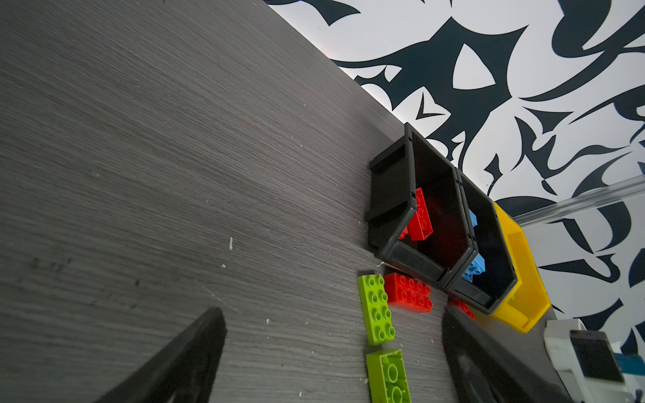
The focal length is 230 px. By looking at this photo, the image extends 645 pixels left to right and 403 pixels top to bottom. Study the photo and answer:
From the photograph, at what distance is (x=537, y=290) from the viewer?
40.1 centimetres

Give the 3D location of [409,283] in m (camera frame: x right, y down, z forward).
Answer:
(0.096, 0.103, 0.274)

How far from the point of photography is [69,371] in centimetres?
11.9

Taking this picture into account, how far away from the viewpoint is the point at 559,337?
19.08 inches

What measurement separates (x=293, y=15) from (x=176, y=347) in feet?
1.646

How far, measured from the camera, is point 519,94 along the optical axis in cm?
49.7

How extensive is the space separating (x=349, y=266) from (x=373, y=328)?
2.48 inches

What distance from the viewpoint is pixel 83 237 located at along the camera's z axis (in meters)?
0.142

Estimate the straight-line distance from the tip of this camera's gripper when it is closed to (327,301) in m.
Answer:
0.141

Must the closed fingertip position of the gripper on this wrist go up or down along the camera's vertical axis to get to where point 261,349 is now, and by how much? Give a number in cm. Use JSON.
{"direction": "down", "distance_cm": 6.3}

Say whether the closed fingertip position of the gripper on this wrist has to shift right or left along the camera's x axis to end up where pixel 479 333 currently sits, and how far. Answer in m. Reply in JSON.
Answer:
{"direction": "right", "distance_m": 0.051}

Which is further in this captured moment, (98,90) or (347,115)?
(347,115)

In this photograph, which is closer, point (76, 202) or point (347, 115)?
point (76, 202)

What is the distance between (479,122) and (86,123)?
2.238 feet

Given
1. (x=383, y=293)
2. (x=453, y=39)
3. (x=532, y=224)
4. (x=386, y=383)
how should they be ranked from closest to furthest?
(x=386, y=383) < (x=383, y=293) < (x=453, y=39) < (x=532, y=224)

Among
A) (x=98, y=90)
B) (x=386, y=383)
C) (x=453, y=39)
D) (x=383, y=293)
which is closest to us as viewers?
(x=98, y=90)

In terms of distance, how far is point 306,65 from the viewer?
1.246ft

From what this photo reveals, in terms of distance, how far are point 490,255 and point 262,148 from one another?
0.389 metres

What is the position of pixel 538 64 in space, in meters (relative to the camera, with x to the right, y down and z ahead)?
(0.416, -0.239, 0.450)

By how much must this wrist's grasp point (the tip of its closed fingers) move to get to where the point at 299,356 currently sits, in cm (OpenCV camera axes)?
(-2.5, 7.8, 9.5)

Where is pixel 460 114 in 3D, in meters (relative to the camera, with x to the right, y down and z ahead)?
(0.312, -0.177, 0.544)

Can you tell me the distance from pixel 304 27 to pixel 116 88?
353 millimetres

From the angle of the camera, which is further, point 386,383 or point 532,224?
point 532,224

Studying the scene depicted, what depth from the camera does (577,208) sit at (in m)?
0.713

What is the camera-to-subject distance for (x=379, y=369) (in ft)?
0.685

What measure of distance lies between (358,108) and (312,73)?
10.3cm

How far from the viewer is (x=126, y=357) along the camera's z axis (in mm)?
132
